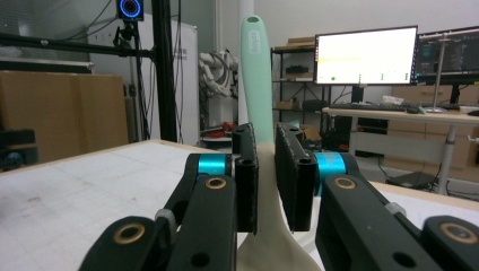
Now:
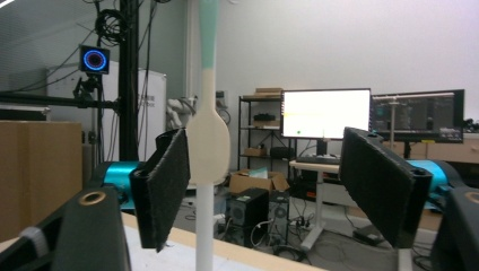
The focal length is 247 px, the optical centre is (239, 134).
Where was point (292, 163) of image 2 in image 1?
[325, 109]
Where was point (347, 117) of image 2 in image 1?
[388, 60]
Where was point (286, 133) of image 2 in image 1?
[320, 80]
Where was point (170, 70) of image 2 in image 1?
[199, 24]
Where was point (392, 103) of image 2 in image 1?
[442, 40]
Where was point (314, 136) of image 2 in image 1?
[350, 82]
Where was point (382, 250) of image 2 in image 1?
hidden
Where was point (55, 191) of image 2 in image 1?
[106, 137]
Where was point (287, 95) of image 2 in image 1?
[322, 39]
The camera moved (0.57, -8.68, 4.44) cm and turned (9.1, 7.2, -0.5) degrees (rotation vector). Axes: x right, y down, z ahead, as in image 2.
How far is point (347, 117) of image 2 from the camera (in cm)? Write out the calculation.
Same point in image 1: (388, 60)
Lens distortion: small
Without the rotation = (388, 60) rotated by (-9.1, -7.2, 0.5) degrees = (345, 105)
Disparity in y = 105 - 117 = -12 px
Pixels from centre = 105 - 134 = -29 px
Depth = (focal length × move down - pixels from centre × move ahead) / disparity = (247 × (-8.68) - (-29) × 4.44) / (-12) = (-2143.96 - (-128.76)) / (-12) = -2015.2 / (-12) = 167.9 cm
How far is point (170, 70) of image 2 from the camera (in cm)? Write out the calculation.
Same point in image 1: (199, 24)
Lens distortion: small
Without the rotation = (199, 24) rotated by (-9.1, -7.2, 0.5) degrees = (170, 66)
Disparity in y = 66 - 70 = -4 px, too small to triangulate
Estimated depth ≈ 326.3 cm
